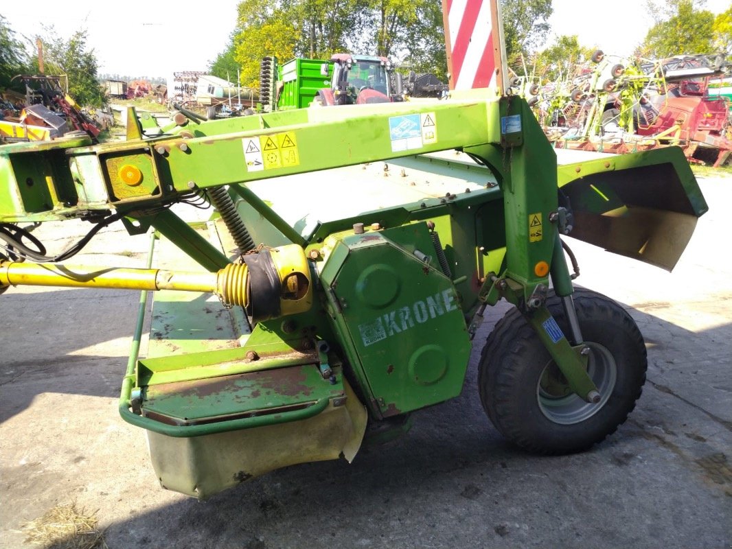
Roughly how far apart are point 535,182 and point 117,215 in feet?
5.46

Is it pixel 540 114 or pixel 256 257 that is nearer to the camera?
pixel 256 257

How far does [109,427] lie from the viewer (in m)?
3.08

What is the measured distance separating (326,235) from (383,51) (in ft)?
92.7

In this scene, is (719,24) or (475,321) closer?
(475,321)

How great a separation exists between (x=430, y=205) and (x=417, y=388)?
0.85m

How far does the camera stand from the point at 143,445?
2922mm

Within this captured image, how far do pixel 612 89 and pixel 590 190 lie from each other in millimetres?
10015

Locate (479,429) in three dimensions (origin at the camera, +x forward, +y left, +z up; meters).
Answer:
(3.00, -0.62, -0.85)

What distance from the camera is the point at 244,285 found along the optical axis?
2078mm

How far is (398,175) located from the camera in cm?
346

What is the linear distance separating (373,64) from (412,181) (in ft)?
35.6

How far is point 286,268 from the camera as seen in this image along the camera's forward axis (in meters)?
2.10

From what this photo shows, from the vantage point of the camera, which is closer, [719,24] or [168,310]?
[168,310]

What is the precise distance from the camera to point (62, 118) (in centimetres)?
1387

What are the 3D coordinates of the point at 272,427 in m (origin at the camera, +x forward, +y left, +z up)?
(2.10, 0.36, -0.59)

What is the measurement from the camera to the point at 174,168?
192cm

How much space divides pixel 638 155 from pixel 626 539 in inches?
69.3

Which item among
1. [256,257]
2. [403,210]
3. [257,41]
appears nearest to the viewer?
[256,257]

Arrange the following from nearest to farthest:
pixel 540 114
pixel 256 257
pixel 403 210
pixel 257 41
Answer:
pixel 256 257, pixel 403 210, pixel 540 114, pixel 257 41

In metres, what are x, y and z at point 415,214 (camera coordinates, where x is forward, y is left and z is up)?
(2.55, -0.23, 0.28)

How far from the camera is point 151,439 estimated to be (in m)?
2.04

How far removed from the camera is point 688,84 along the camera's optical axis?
13.7 meters
